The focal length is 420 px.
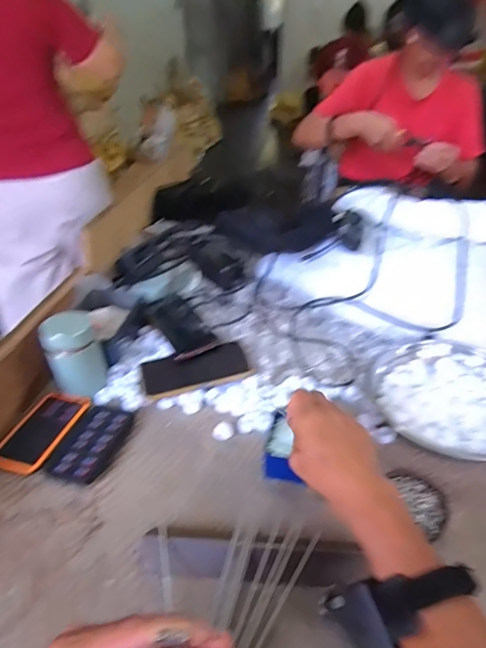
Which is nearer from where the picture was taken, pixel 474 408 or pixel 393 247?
pixel 474 408

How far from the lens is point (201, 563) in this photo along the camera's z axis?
1.304 feet

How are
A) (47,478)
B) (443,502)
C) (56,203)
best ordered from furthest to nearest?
1. (56,203)
2. (47,478)
3. (443,502)

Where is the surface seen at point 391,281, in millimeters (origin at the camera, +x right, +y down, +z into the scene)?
(232, -64, 655)

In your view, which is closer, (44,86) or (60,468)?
(60,468)

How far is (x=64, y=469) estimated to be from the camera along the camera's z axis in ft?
1.681

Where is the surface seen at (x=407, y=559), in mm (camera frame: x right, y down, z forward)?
(115, 165, 277)

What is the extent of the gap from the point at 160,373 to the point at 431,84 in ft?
4.174

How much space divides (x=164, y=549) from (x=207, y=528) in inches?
2.25

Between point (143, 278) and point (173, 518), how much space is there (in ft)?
1.493

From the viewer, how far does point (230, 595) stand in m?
0.375

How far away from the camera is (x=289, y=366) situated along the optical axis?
2.145 ft

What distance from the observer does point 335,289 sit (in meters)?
0.723

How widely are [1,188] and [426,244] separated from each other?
49.81 inches

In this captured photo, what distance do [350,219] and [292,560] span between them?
558mm

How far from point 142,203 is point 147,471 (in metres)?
0.633

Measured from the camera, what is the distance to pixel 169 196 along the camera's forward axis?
1.027 m

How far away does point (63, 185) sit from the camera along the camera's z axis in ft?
4.544

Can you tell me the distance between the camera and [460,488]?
48.1cm

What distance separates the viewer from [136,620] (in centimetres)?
21.5

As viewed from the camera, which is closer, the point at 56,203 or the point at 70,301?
the point at 70,301

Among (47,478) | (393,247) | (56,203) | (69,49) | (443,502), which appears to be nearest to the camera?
(443,502)

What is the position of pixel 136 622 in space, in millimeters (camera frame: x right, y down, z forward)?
(-57, 161, 214)
